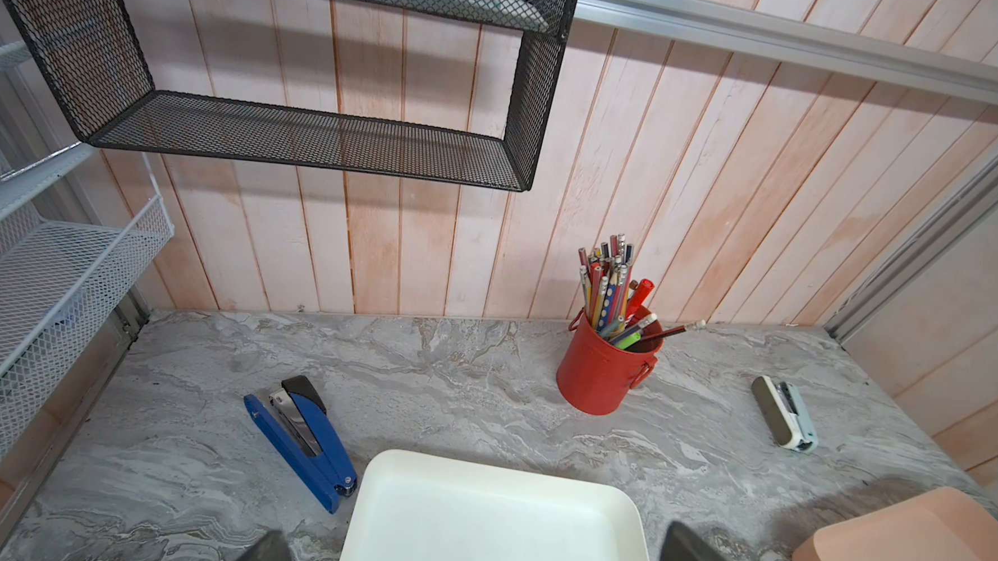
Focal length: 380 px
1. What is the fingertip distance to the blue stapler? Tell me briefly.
The blue stapler is located 34.0 cm from the end effector's fingertips.
